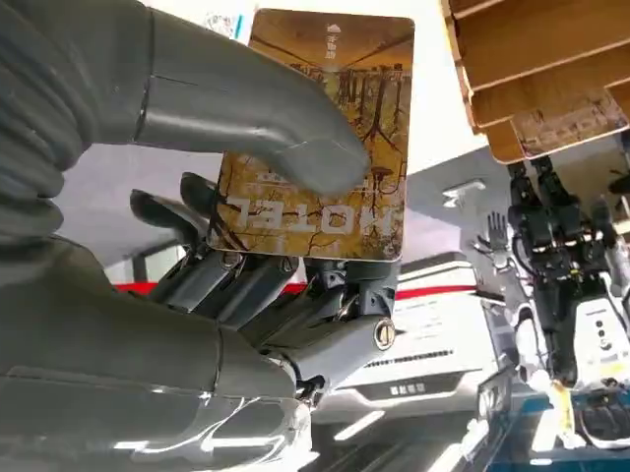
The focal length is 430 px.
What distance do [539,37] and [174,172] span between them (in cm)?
226.8

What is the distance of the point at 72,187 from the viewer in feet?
7.707

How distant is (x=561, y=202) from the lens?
2.014 m

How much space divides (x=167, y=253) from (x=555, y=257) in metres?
2.760

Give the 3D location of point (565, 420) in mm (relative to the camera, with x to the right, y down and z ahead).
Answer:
(1159, 857, 1848)

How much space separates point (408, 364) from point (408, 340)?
0.410 metres

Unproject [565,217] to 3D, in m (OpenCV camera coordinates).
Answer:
(1.226, -0.089, 1.969)

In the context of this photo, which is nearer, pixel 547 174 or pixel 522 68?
pixel 522 68

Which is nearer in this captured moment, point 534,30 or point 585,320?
point 534,30

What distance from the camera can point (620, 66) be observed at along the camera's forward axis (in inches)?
8.89

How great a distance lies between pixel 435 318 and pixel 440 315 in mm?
103

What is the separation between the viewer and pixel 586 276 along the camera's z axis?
6.242ft

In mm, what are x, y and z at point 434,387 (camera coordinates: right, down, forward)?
(2048, 2600, 7073)

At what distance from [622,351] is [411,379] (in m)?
5.918

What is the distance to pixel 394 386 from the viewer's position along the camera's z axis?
24.439 ft

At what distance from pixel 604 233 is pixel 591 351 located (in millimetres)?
612

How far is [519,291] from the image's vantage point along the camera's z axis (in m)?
1.894

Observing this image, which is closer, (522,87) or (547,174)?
(522,87)

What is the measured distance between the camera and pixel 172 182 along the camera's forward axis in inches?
94.85

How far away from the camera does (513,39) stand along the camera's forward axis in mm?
224

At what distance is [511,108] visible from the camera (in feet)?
0.815
